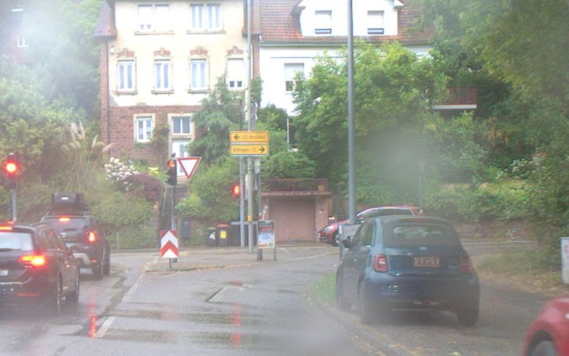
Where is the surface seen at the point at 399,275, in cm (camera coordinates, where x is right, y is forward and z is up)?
(162, 1451, -131)

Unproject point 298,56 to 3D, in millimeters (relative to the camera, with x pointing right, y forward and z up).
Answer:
(778, 60035, 6686)

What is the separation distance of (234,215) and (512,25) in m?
27.7

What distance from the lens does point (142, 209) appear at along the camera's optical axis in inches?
2019

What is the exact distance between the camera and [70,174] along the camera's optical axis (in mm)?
53034

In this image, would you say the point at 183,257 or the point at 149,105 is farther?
the point at 149,105

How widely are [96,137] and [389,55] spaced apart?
1946 cm

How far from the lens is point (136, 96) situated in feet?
194

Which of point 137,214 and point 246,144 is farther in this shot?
point 137,214

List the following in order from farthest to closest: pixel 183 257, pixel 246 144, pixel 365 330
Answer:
pixel 246 144 > pixel 183 257 > pixel 365 330

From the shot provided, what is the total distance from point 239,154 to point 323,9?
24.8 meters

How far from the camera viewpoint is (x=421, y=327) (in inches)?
556

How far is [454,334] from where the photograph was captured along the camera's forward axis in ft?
43.7

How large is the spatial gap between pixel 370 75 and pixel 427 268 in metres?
39.4

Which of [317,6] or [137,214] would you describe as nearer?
[137,214]

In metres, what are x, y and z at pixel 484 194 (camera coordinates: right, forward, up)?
(9.92, 51.56, -0.80)

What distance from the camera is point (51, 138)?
51.6m

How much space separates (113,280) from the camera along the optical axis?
25066mm

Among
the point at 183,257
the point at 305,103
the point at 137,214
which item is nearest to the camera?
the point at 183,257

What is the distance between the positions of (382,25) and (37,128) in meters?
21.5

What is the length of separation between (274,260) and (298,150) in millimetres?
22538

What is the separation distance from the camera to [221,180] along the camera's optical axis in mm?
51789

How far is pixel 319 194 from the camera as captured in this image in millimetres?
51393
